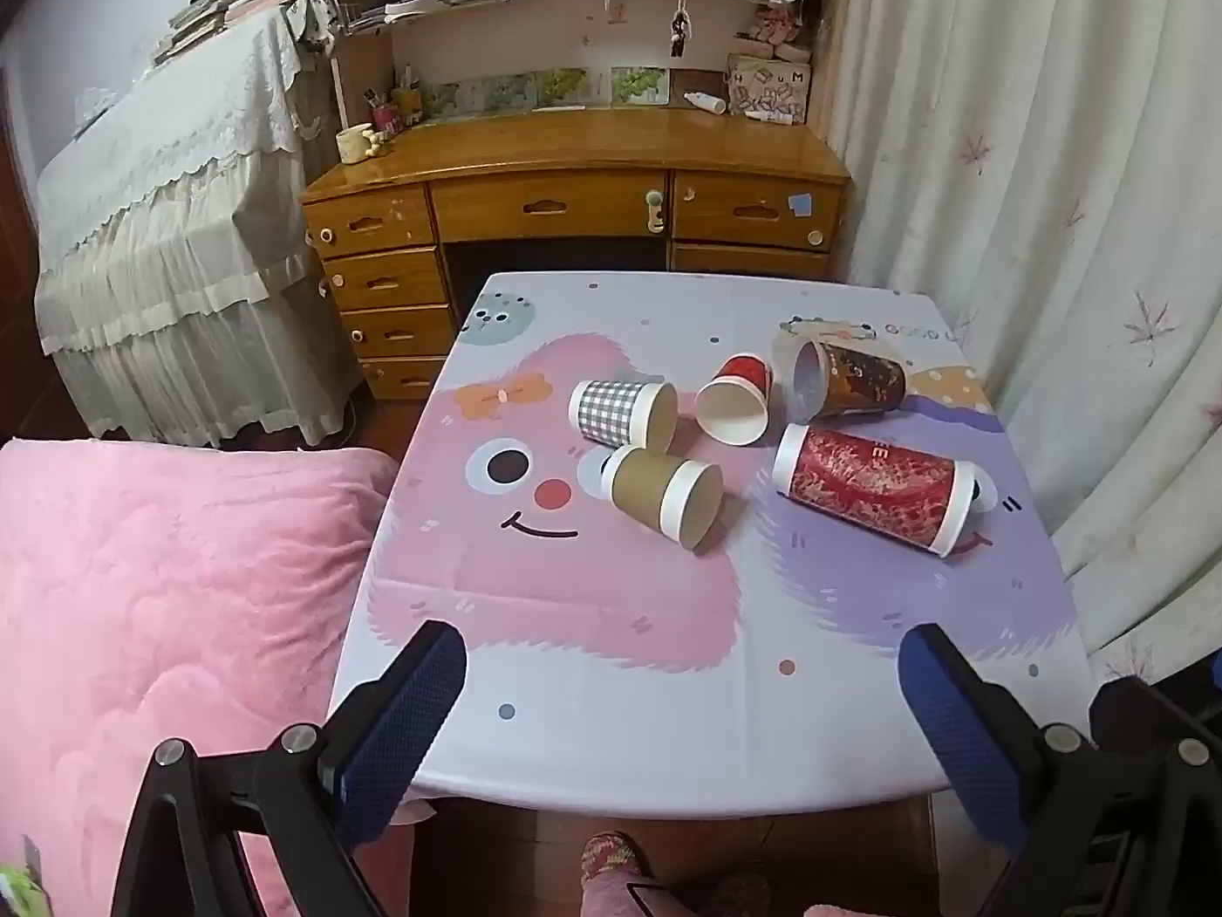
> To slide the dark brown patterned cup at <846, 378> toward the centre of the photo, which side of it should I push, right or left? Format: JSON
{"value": "right"}
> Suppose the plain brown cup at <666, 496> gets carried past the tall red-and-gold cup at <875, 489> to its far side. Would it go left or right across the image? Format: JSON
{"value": "right"}
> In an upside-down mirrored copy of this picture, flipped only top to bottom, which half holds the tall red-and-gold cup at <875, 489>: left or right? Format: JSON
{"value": "right"}
